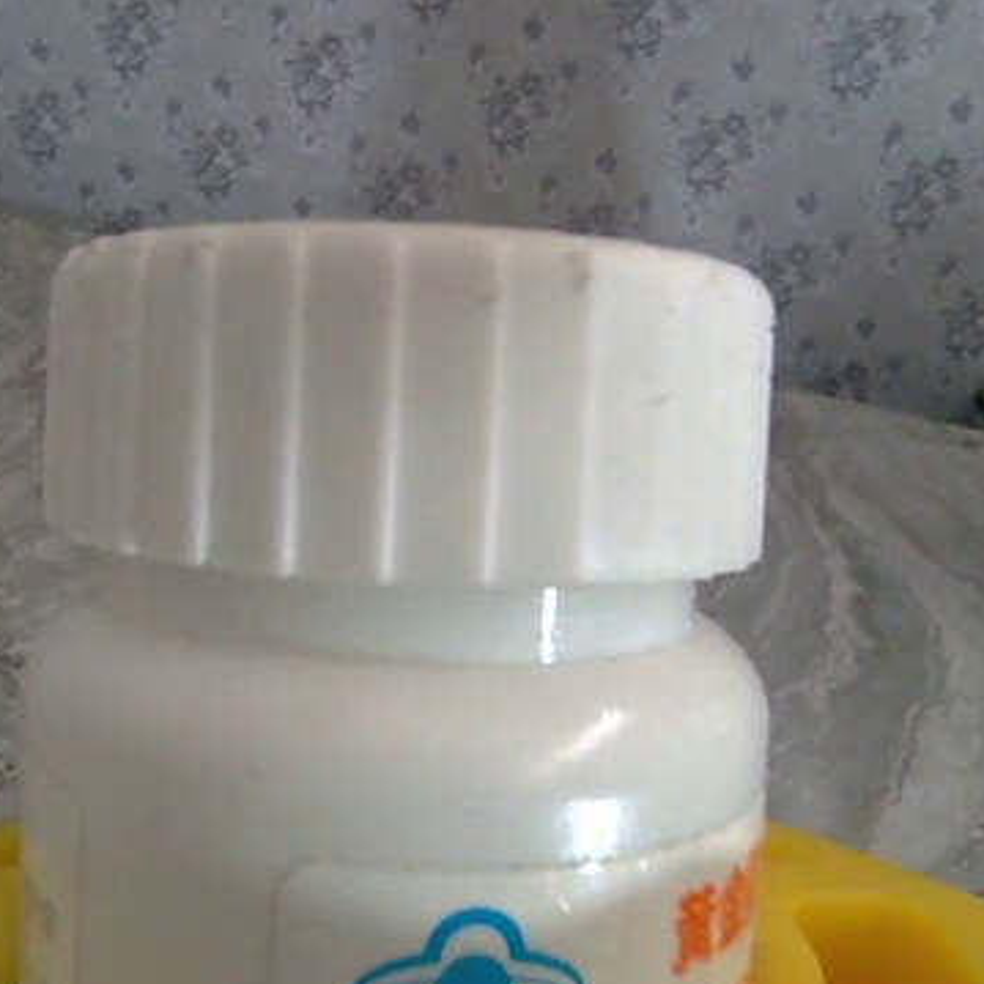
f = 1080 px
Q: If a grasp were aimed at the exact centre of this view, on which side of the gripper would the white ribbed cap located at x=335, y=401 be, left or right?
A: left
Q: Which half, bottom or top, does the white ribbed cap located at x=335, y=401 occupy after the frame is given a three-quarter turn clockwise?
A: bottom
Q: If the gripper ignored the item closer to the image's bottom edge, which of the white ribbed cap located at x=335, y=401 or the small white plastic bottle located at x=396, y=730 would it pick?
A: the white ribbed cap
